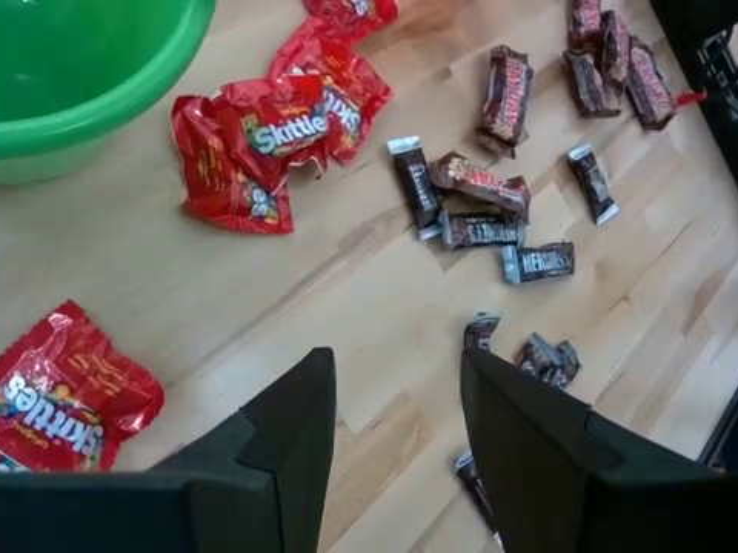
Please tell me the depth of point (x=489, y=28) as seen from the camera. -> ~43.3 centimetres
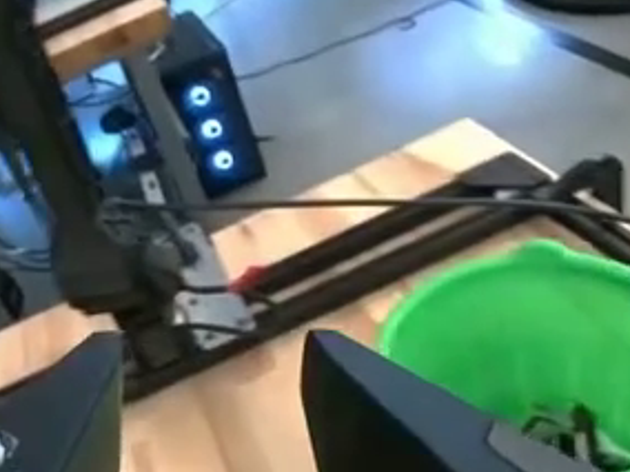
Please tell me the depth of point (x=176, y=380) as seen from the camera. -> ~63.0 centimetres
